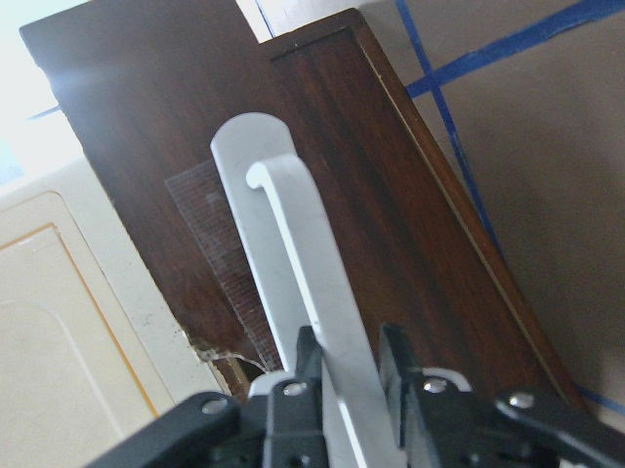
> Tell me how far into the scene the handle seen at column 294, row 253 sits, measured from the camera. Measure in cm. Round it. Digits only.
14
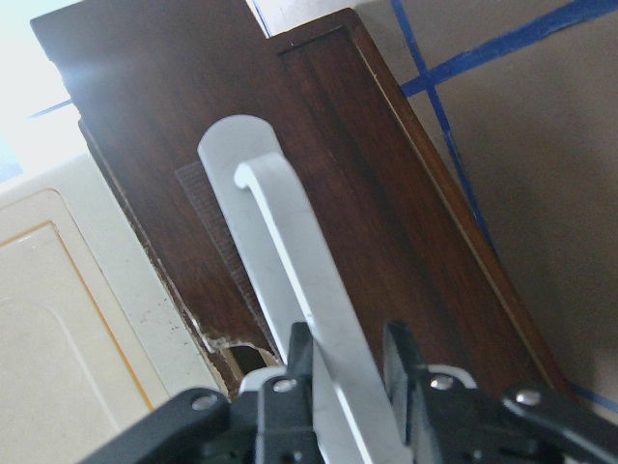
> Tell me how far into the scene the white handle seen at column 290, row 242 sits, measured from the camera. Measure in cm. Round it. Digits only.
14
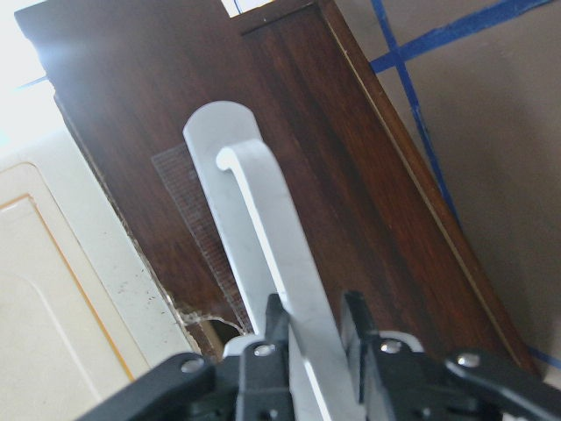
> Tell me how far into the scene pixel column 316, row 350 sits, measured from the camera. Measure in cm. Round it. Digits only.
14
